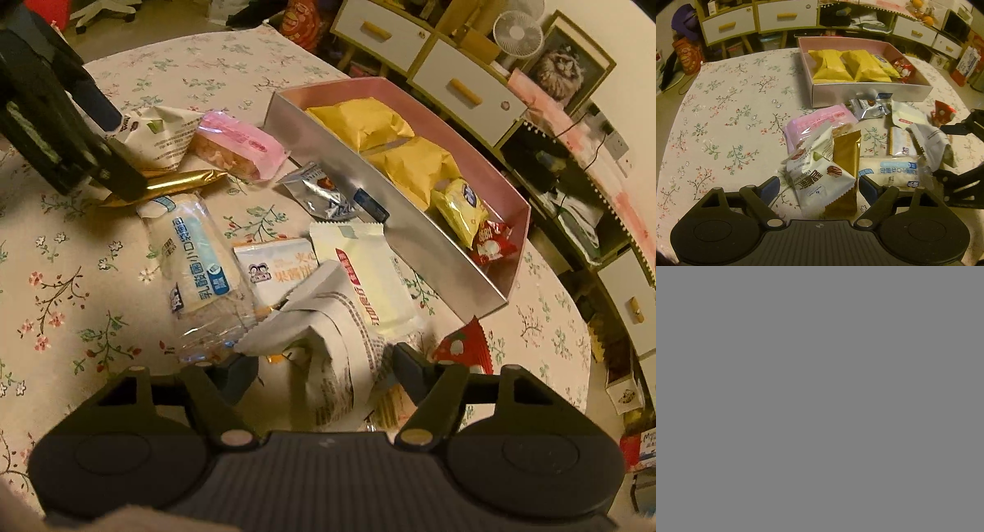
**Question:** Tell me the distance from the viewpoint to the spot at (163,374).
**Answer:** 14.0 cm or so.

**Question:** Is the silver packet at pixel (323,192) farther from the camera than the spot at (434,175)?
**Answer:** no

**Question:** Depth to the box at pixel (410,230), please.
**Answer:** Approximately 22.2 cm.

